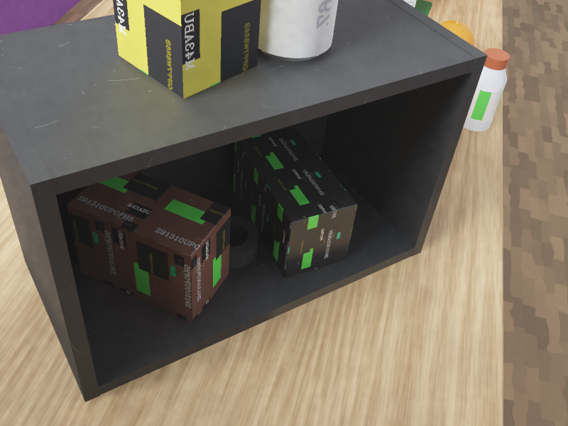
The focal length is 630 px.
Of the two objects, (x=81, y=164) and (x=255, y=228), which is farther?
(x=255, y=228)

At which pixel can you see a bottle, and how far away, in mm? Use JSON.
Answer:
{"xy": [488, 91], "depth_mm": 763}

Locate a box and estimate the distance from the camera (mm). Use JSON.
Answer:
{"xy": [153, 241], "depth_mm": 488}

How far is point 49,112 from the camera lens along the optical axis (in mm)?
385

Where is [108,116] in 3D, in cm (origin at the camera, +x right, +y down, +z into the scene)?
(-10.8, -6.0, 38.7)

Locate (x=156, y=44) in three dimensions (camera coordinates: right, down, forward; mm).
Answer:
(-81, -107, 399)

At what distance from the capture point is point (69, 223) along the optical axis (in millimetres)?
585

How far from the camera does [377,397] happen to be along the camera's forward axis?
1.678 feet

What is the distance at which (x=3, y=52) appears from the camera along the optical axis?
0.431 metres

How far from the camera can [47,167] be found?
1.142 feet

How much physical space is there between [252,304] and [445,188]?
28.6cm

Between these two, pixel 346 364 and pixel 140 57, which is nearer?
pixel 140 57

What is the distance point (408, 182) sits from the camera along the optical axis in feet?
1.965

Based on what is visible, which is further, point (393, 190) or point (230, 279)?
point (393, 190)

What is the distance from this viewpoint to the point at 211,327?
1.752 ft

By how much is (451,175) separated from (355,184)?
0.130 m

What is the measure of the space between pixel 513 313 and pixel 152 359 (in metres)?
1.225

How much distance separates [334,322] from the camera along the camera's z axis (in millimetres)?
563

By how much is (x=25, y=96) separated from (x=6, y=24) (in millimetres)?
1944
